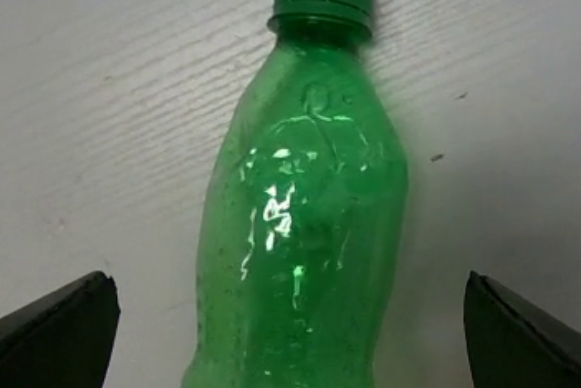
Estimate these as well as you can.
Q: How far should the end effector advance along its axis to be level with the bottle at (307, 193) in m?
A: 0.035 m
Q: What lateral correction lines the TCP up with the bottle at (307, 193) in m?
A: 0.003 m to the right
